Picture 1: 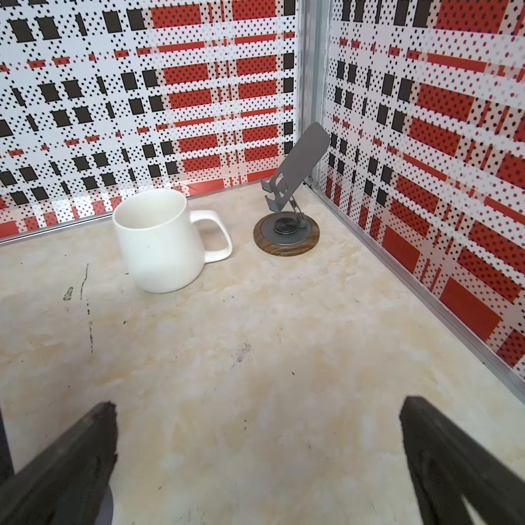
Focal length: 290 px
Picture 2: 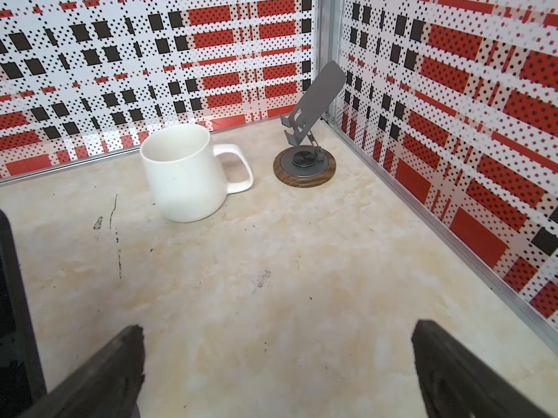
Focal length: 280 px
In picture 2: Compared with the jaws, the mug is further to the left in the image.
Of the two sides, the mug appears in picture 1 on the left.
